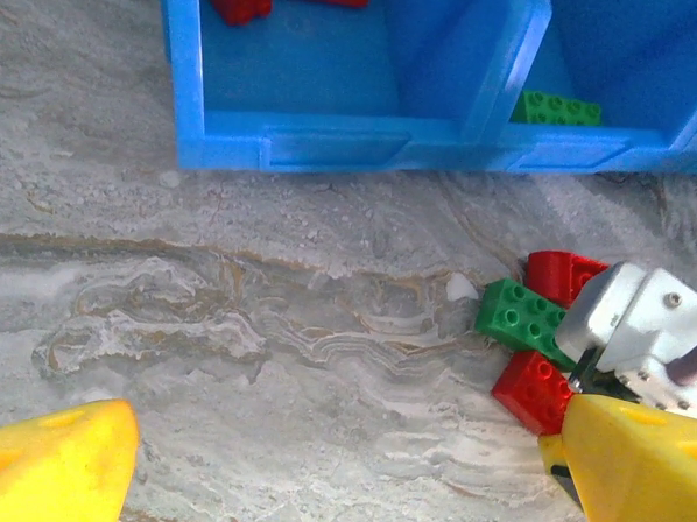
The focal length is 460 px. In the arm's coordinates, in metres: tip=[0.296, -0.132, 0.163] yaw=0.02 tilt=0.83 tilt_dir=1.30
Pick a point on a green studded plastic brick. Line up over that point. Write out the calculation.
Green studded plastic brick: at (515, 316)
Where the gripper would land: (258, 418)
Gap right in the image ≈ 0.139 m
Gap up in the image ≈ 0.055 m
Image right, in the arm's axes = (cos(yaw), sin(yaw)) = (cos(0.02), sin(0.02)) = (1.000, 0.020)
Image up, in the arm's axes = (-sin(yaw), cos(yaw)) = (-0.020, 1.000)
Move = gap right · image right + gap up · image up = 0.139 · (1.000, 0.020) + 0.055 · (-0.020, 1.000) = (0.138, 0.058) m
Goal = tip + move = (0.296, -0.132) + (0.138, 0.058) = (0.434, -0.074) m
Length of the move = √(0.138² + 0.058²) = 0.150 m
Lined up before moving (within 0.02 m)? 0.150 ≥ 0.02, so no
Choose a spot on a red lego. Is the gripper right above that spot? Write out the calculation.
Red lego: at (530, 388)
Where the gripper would land: (258, 418)
Gap right in the image ≈ 0.148 m
Gap up in the image ≈ 0.016 m
Image right, in the arm's axes = (cos(yaw), sin(yaw)) = (cos(0.02), sin(0.02)) = (1.000, 0.020)
Image up, in the arm's axes = (-sin(yaw), cos(yaw)) = (-0.020, 1.000)
Move = gap right · image right + gap up · image up = 0.148 · (1.000, 0.020) + 0.016 · (-0.020, 1.000) = (0.148, 0.019) m
Goal = tip + move = (0.296, -0.132) + (0.148, 0.019) = (0.444, -0.113) m
Length of the move = √(0.148² + 0.019²) = 0.149 m
Lined up (within 0.02 m)? 0.149 ≥ 0.02, so no
